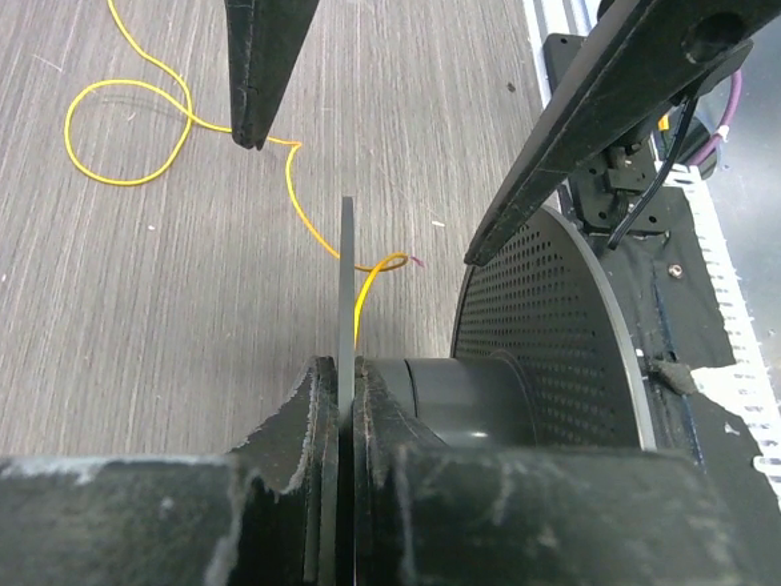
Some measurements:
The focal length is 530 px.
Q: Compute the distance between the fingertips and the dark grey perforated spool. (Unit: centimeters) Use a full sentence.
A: The dark grey perforated spool sits 6.7 cm from the gripper's fingertips.
